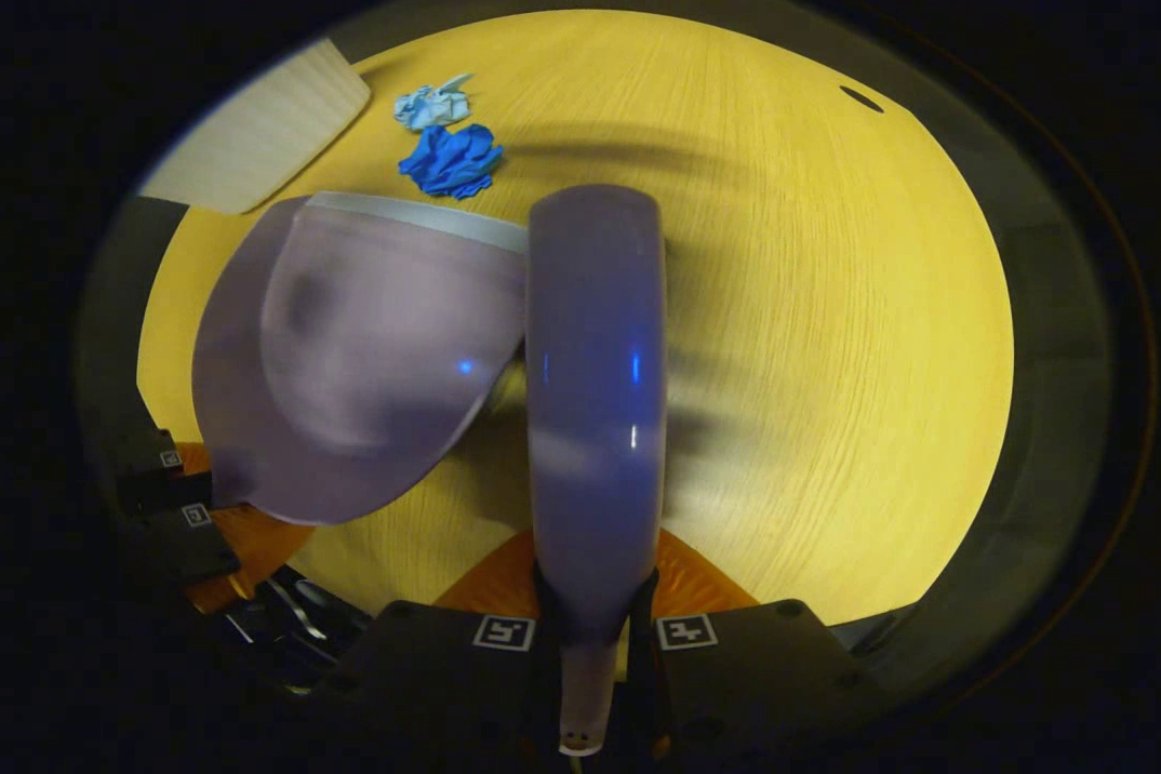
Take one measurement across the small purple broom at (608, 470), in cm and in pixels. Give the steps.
Physical span: about 3.4 cm
Opposite edges: (530, 470), (663, 470)
Span in pixels = 663 - 530 = 133 px
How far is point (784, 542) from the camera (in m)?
0.127
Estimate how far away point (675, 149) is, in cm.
11.9
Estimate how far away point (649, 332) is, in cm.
8.2
